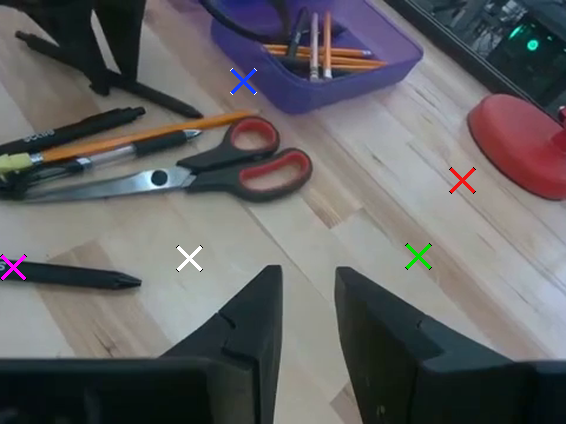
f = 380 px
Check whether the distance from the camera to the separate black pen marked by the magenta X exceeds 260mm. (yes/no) No.
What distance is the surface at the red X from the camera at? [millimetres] Estimated at 387mm.
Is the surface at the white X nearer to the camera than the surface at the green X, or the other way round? The surface at the white X is closest.
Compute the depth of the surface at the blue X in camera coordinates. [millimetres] That's 347mm.
